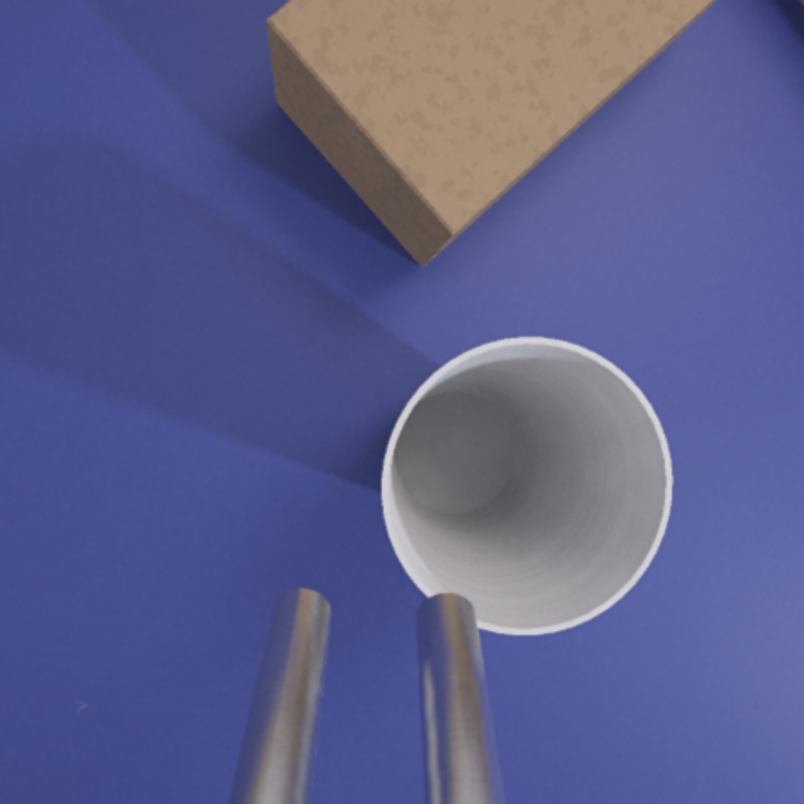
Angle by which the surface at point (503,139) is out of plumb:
90°
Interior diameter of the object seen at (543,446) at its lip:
6.0 centimeters
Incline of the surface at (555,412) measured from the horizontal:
82°
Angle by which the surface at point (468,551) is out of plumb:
8°
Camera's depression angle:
82°
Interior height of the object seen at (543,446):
7.5 centimeters
